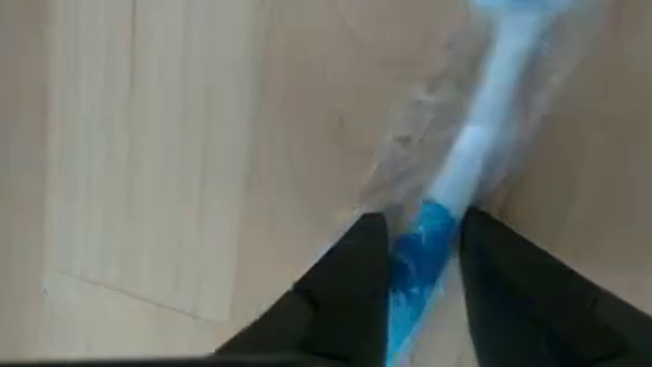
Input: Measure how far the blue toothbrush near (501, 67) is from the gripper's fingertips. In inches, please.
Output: 1.5 in
